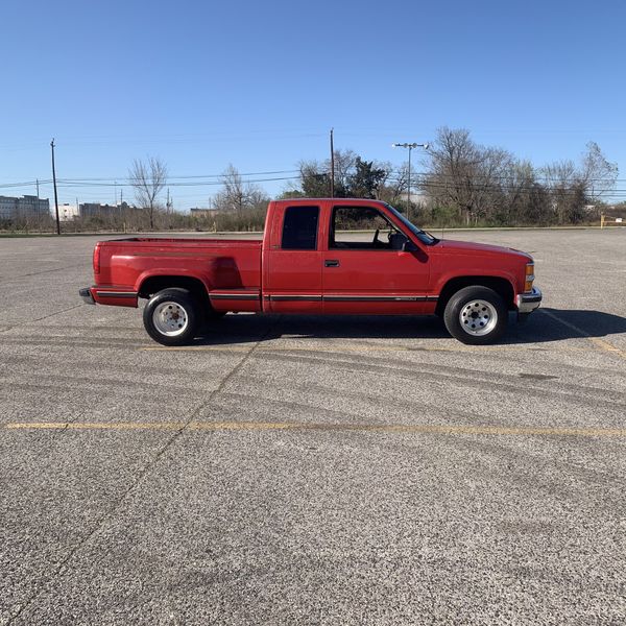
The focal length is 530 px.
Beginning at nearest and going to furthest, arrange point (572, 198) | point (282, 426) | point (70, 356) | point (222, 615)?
point (222, 615) → point (282, 426) → point (70, 356) → point (572, 198)

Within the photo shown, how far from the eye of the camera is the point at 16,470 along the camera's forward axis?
144 inches

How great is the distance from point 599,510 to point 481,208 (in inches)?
2730

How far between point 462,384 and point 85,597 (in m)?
4.04

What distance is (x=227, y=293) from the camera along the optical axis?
7000 millimetres

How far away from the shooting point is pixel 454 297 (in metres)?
7.00

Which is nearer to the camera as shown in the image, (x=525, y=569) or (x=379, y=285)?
(x=525, y=569)

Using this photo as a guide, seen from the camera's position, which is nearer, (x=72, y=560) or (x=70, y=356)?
(x=72, y=560)

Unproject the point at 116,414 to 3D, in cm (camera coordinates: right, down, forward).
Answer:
(-174, 90, 466)

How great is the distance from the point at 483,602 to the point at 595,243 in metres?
29.6

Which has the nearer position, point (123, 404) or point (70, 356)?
point (123, 404)

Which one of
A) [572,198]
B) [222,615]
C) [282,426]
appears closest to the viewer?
[222,615]

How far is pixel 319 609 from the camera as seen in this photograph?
2.35 m

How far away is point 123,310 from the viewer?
32.7ft

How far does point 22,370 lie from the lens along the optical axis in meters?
6.03

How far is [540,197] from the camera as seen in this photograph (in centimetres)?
6906

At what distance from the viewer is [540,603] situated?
2.38 m

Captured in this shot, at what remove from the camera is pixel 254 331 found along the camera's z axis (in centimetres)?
816

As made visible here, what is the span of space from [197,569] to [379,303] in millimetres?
4830

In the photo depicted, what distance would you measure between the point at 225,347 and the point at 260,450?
3288 millimetres

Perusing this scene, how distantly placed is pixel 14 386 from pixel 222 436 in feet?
8.91

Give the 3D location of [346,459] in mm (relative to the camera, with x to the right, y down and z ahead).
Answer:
(243, 1053, 3785)

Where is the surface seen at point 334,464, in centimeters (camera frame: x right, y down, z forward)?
(15, 107, 371)
